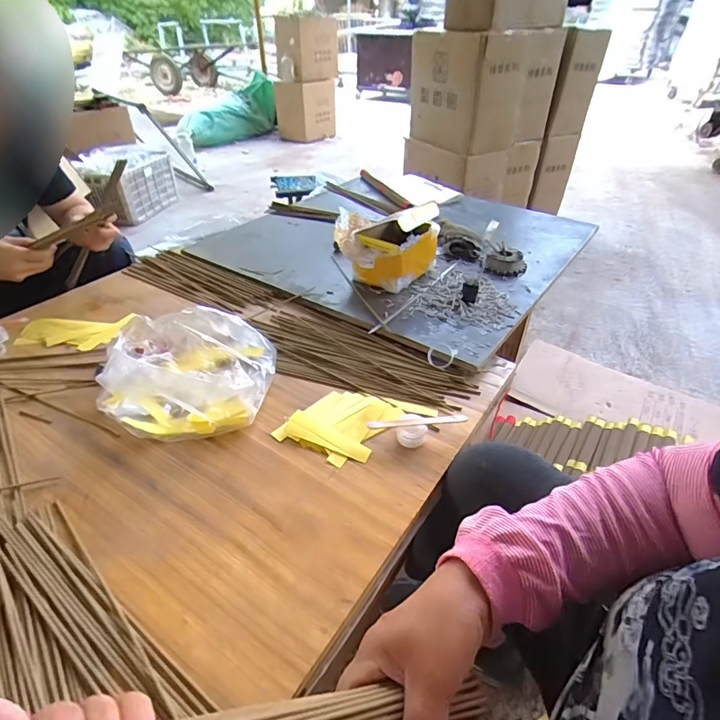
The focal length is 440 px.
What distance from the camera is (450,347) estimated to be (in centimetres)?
65.8

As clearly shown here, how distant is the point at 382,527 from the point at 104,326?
575 millimetres

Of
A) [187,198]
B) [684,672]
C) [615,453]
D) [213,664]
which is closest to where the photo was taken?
[684,672]

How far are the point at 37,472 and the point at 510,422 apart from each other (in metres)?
0.96

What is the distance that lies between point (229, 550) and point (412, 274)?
0.54 m

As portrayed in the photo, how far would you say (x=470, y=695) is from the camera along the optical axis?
27.0cm

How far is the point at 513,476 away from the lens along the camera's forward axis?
18.49 inches

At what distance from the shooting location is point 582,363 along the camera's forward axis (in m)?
1.32

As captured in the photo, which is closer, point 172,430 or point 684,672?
point 684,672

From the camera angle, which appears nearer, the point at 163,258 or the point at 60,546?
the point at 60,546

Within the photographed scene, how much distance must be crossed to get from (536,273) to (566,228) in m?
0.26

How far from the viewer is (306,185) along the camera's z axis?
5.907 feet

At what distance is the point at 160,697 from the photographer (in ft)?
1.11

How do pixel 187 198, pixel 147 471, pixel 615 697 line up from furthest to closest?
pixel 187 198
pixel 147 471
pixel 615 697

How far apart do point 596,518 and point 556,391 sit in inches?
38.28

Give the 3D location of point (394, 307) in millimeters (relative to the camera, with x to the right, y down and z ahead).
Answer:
(59, -89, 755)

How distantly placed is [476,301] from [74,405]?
2.053 feet

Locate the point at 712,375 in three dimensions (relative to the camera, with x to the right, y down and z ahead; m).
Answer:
(1.029, 0.047, 1.293)

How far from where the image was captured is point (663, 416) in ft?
3.85

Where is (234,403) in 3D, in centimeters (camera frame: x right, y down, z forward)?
(-15.6, 5.4, 55.2)

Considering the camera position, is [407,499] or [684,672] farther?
[407,499]

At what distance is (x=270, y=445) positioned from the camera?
1.770 ft

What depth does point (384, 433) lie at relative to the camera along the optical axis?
0.55m
